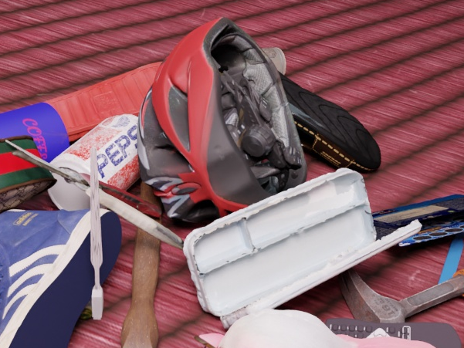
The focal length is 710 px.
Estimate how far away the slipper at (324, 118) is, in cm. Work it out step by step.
Opposite edges: (282, 76), (377, 168)
Real size across the view ≈ 17.8 cm
Size in the image = sqrt((377 - 282)^2 + (168 - 76)^2) = 132 px
Distance from the camera = focal length * real size / size in the image = 710 * 17.8 / 132 = 95.7 cm
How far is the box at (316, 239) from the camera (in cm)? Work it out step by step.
Opposite edges: (208, 312), (416, 221)
Real size across the view ≈ 21.5 cm
Size in the image = sqrt((416 - 208)^2 + (312 - 221)^2) = 227 px
Distance from the camera = focal length * real size / size in the image = 710 * 21.5 / 227 = 67.2 cm
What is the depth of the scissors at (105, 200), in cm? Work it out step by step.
Opposite edges: (7, 139), (183, 243)
Real size across the view ≈ 20.0 cm
Size in the image = sqrt((183 - 7)^2 + (243 - 139)^2) = 204 px
Distance from the camera = focal length * real size / size in the image = 710 * 20.0 / 204 = 69.6 cm
